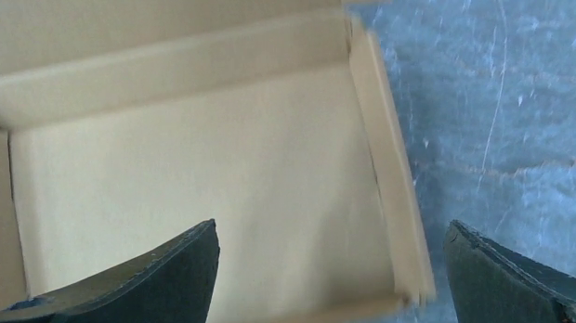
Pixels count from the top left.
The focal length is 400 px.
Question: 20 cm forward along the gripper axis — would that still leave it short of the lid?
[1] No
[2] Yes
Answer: [1]

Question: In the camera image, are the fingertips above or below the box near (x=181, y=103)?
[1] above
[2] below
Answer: [2]

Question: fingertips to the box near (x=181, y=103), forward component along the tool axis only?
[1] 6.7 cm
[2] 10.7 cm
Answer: [2]

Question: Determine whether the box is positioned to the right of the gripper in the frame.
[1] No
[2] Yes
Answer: [1]

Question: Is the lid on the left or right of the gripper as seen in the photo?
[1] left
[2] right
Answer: [1]

